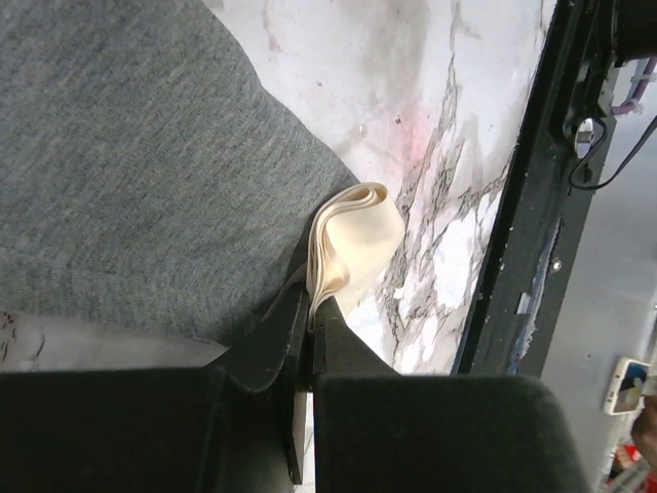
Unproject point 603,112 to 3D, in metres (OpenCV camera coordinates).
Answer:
(0.204, -0.104, 0.298)

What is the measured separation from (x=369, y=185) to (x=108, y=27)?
3.28 inches

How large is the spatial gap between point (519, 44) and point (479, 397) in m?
0.25

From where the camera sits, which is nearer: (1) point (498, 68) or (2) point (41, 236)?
(2) point (41, 236)

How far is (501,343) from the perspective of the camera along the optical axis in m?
0.29

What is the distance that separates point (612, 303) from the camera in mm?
458

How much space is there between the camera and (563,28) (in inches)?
10.13

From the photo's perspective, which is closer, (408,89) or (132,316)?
(132,316)

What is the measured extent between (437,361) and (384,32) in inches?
6.91

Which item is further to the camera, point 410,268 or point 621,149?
point 621,149

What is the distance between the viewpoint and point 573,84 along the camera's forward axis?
0.27 m

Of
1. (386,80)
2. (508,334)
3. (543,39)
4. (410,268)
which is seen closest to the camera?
(386,80)

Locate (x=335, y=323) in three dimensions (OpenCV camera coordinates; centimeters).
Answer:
(0.1, 2.0, 11.0)

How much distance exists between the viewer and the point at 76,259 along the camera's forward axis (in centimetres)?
9.5

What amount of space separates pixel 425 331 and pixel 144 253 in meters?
0.16

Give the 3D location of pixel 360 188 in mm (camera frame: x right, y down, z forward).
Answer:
(10, -21, 137)

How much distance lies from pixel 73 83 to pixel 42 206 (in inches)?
1.07

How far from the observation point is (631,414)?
0.63 m

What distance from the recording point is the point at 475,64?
0.663 feet

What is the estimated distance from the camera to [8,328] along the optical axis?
9.9 cm

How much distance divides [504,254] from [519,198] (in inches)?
1.52

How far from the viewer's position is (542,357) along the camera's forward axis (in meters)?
0.34

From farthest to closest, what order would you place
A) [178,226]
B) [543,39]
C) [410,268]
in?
1. [543,39]
2. [410,268]
3. [178,226]
